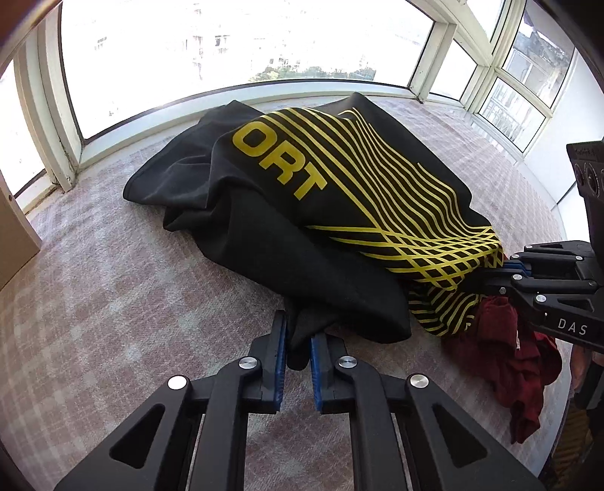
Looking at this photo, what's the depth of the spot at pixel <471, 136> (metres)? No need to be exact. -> 0.50 m, roughly.
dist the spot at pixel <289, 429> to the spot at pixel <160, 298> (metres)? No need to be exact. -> Straight line: 0.12 m.
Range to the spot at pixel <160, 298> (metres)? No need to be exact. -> It's 0.14 m away.
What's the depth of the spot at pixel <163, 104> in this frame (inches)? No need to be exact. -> 9 in, roughly.
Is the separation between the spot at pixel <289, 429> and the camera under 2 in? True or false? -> false
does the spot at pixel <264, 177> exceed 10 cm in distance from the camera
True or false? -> true
